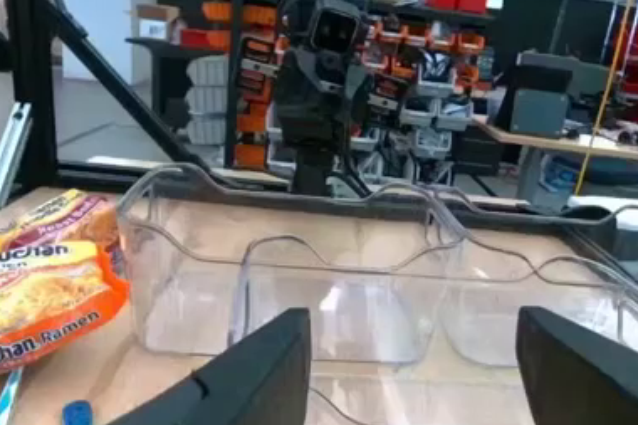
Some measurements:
(1) How much reach is still needed along the approach axis to get level with the packet at (31,296)?
Options: 0.341m | 0.234m
Solution: 0.234m
(2) Does the packet at (31,296) lie on the left-hand or right-hand side of the gripper?
Options: right | left
Solution: left
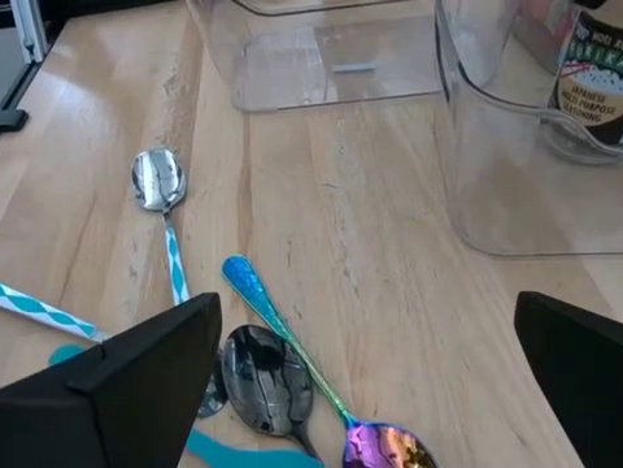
(3) How much reach is still needed along the approach axis to get level with the metal utensil at (158,180)?
Options: 0.192m | 0.479m | 0.304m | 0.122m
Solution: 0.192m
(4) Does the metal utensil at (158,180) lie on the left-hand or right-hand side of the gripper?
Options: right | left
Solution: left
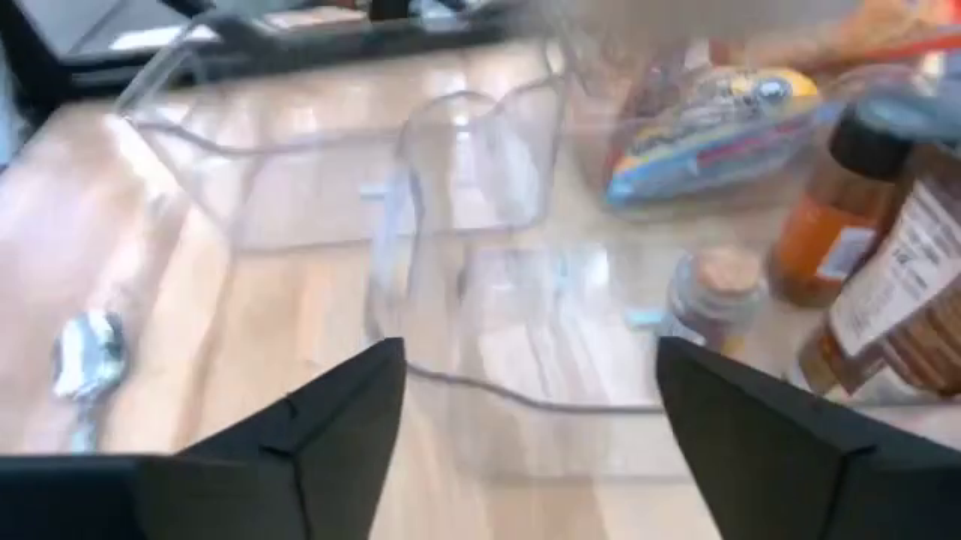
(5) How much reach is still needed along the approach axis to get level with the metal utensil at (92,362)?
Options: 0.063m | 0.133m
Solution: 0.133m
(6) Does the metal utensil at (92,362) lie on the left-hand or right-hand side of the gripper?
Options: left | right
Solution: left
